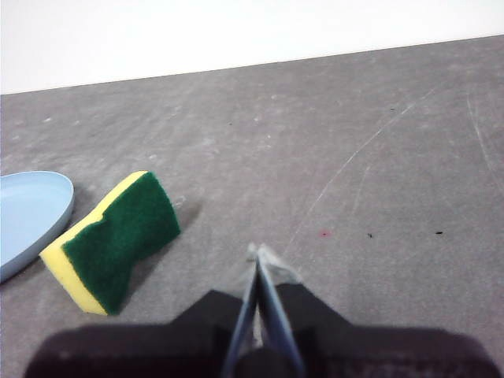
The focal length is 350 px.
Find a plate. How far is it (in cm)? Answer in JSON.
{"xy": [37, 197], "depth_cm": 41.1}
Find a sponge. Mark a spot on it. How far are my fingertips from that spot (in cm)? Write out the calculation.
Where the fingertips would meet: pixel (258, 256), depth ≈ 13.4 cm
Sponge: pixel (91, 259), depth ≈ 24.5 cm
Ahead = object depth - fingertip depth = 24.5 - 13.4 = 11.1 cm
Right of the fingertips ≈ -11.4 cm
Down from the fingertips ≈ 2.3 cm
Distance = √(ahead² + right² + down²) = √(11.1² + (-11.4)² + 2.3²) = 16.1 cm
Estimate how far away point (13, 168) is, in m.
0.51
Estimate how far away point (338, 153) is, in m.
0.41
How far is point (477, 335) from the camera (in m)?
0.21
